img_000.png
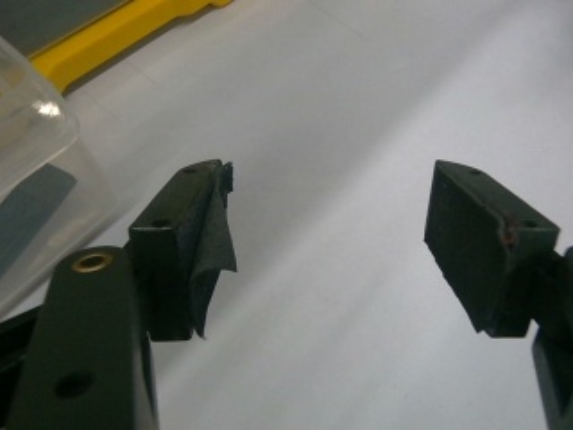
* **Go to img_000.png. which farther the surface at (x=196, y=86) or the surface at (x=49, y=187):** the surface at (x=196, y=86)
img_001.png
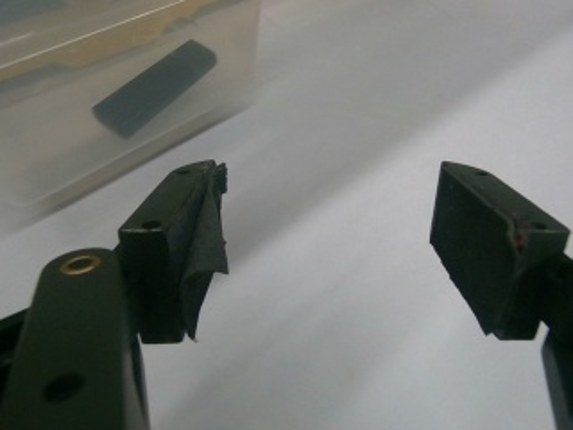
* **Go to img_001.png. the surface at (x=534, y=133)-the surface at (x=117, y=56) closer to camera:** the surface at (x=117, y=56)
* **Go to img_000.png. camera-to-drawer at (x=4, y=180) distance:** 10.3 cm
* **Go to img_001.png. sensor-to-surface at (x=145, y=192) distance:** 18.3 cm
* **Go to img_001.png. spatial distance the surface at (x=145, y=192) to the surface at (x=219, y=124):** 5.4 cm
